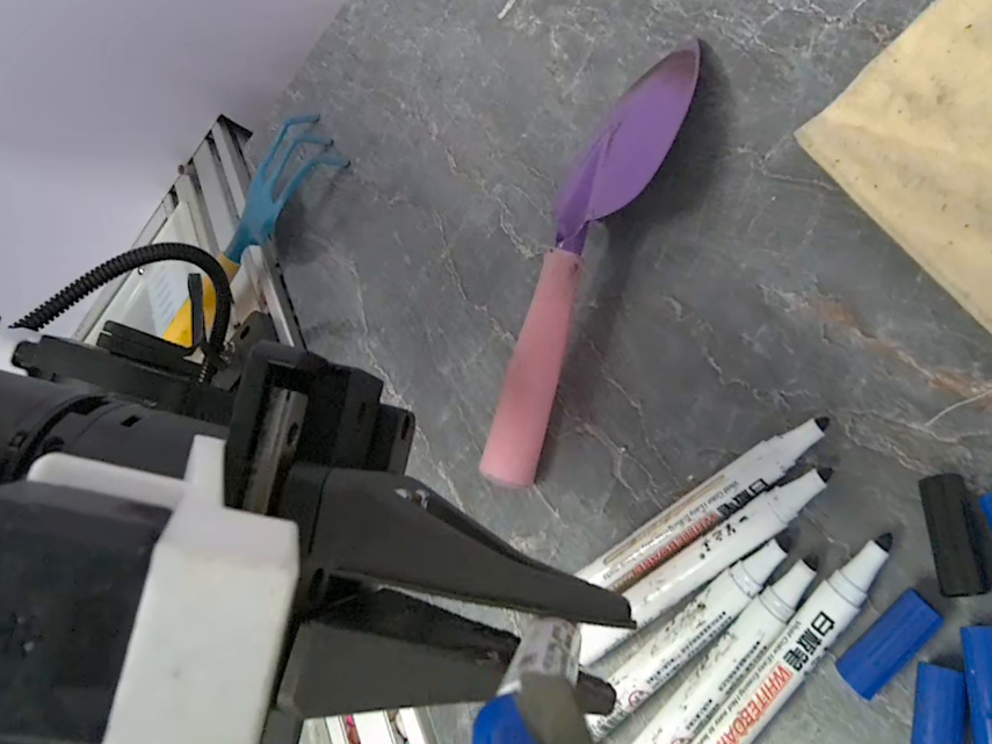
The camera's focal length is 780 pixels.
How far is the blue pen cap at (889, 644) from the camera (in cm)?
23.0
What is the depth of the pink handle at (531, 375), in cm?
32.6
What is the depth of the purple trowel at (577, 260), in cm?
34.2
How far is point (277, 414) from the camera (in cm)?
19.3
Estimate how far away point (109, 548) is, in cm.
10.7
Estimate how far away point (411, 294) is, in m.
0.45
